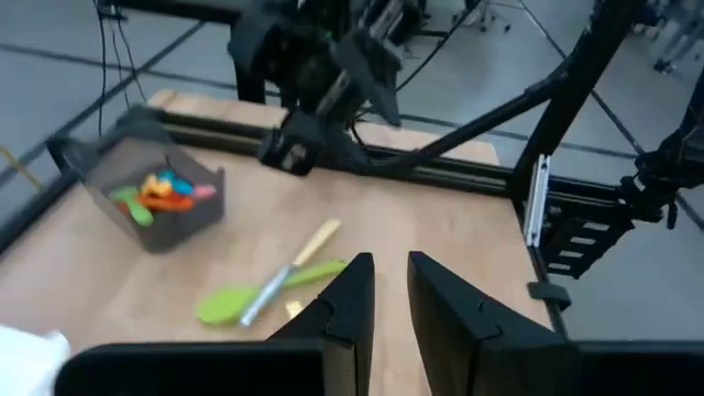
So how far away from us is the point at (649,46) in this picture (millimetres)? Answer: 4401 millimetres
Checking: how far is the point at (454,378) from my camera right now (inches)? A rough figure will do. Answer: 3 inches
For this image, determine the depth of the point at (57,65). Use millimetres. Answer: 2472 millimetres
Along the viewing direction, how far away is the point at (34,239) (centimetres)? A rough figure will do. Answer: 47 centimetres
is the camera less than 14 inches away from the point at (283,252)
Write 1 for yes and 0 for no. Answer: 0
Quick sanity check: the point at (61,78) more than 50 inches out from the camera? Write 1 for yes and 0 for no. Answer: 1
